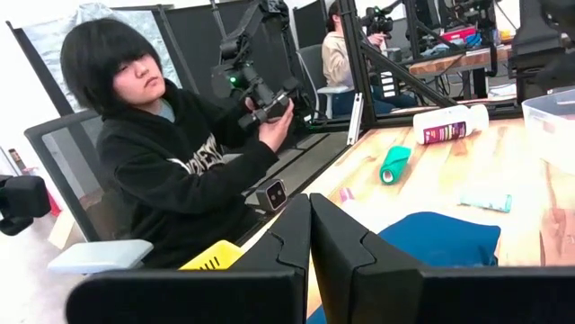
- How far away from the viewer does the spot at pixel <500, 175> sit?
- 0.445 m
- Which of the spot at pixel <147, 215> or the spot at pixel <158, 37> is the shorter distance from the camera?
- the spot at pixel <147, 215>
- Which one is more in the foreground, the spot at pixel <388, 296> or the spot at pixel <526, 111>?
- the spot at pixel <388, 296>
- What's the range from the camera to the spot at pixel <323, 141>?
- 0.855 m
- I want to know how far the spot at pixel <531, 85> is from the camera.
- 0.586 m
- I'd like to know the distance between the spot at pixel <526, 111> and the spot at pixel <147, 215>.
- 0.763 m
